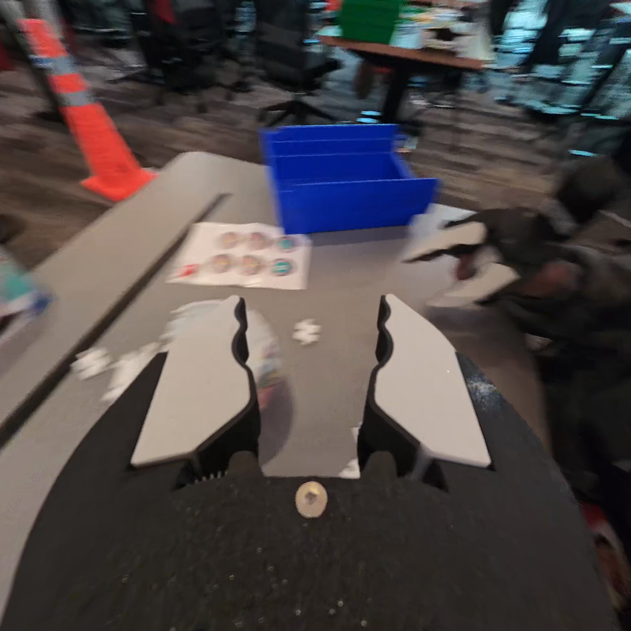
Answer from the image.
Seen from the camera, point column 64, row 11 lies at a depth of 3.26m.
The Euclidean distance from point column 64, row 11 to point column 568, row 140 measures 5.87m.
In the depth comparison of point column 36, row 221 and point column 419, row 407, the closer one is point column 419, row 407.
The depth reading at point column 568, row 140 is 2.41m.
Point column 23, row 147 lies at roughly 1.85m from the camera.
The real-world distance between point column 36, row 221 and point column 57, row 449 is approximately 1.82m.
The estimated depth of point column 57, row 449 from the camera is 0.28m.
